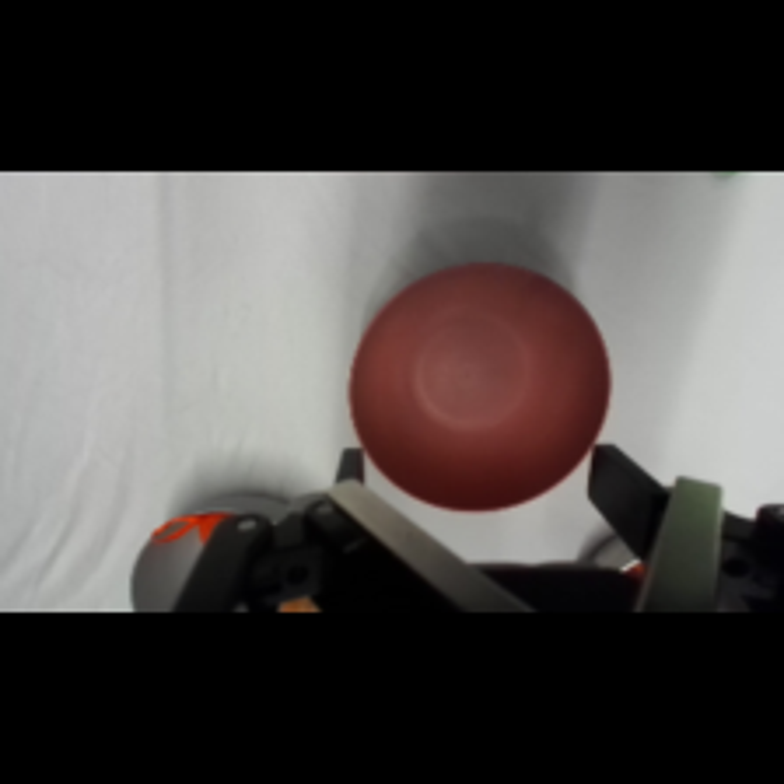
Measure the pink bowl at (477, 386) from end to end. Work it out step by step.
Actual span ≈ 17.5 cm
Edge pixels: (351, 386), (607, 386)
Span in pixels = 607 − 351 = 256 px
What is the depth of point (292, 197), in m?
0.315
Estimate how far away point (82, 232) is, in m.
0.329
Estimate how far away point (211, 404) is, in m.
0.362
